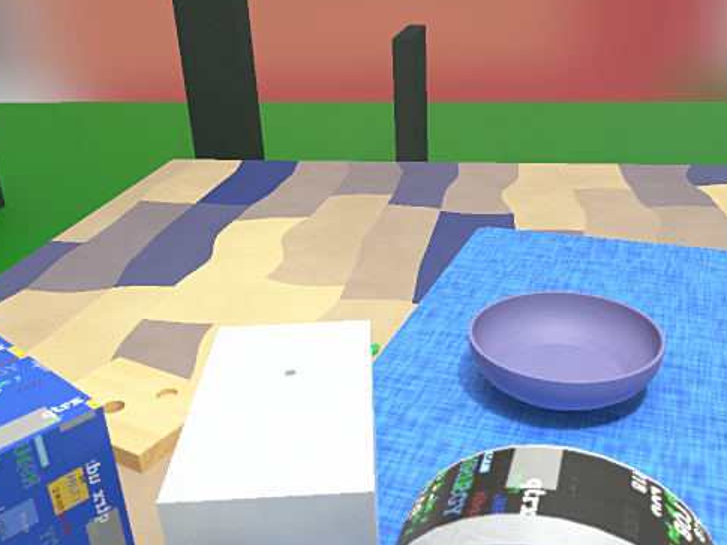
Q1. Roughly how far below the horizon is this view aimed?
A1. ~24 degrees

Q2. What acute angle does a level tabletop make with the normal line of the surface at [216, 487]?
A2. ~90 degrees

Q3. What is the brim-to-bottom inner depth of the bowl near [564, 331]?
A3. ~22 millimeters

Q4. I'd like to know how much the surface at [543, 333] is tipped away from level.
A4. ~38 degrees

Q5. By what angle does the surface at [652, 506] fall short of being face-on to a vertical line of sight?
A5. ~28 degrees

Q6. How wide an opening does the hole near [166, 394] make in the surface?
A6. ~10 millimeters

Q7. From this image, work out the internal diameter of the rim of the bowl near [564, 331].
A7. ~86 millimeters

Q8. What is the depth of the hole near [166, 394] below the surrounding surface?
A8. ~3 millimeters

